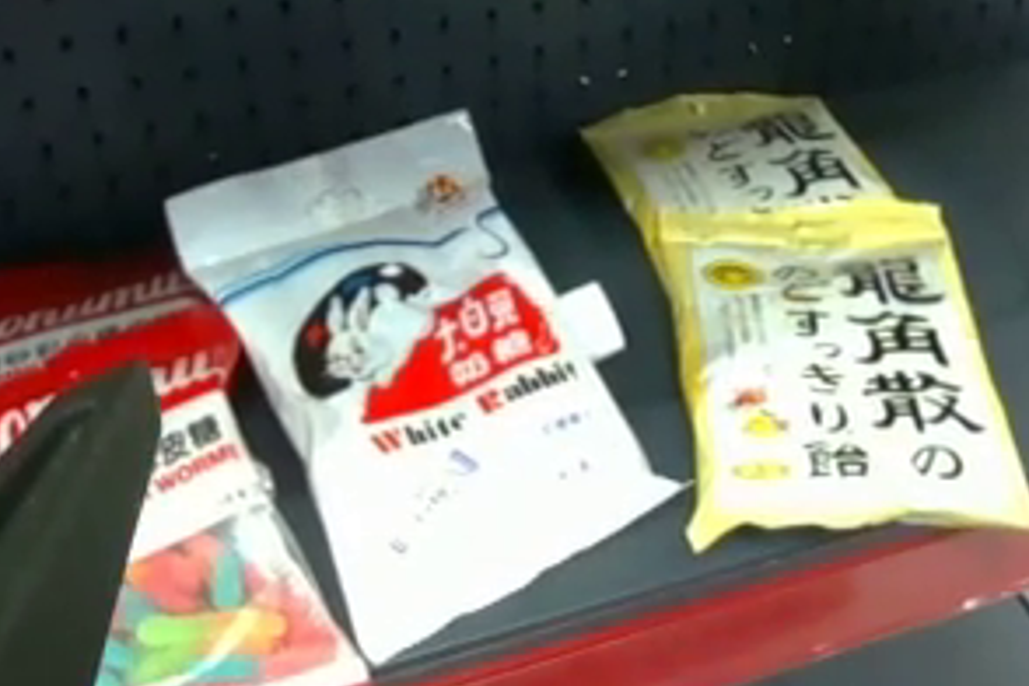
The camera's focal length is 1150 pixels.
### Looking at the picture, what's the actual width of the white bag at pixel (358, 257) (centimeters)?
~12.0cm

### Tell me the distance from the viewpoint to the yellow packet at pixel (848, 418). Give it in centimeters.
~44.3cm

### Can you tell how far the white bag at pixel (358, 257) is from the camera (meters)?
~0.469m

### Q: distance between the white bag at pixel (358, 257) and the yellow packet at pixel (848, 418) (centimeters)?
~20.6cm

